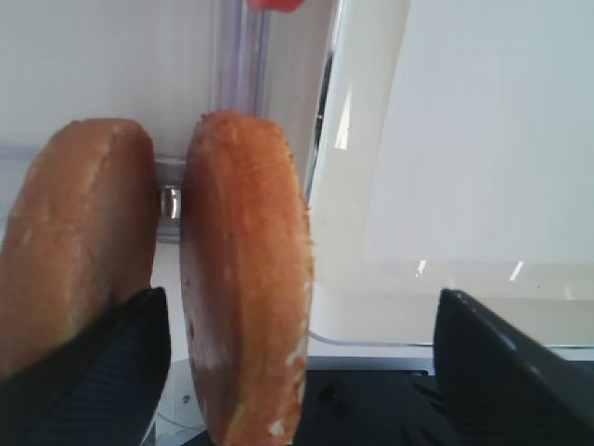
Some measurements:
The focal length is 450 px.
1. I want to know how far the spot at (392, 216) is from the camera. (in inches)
I'd estimate 7.9 inches.
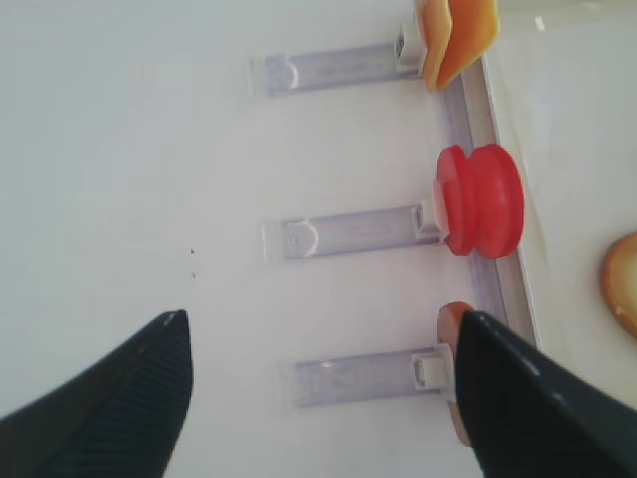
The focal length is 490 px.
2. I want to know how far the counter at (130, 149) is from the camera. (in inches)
I'd estimate 17.1 inches.
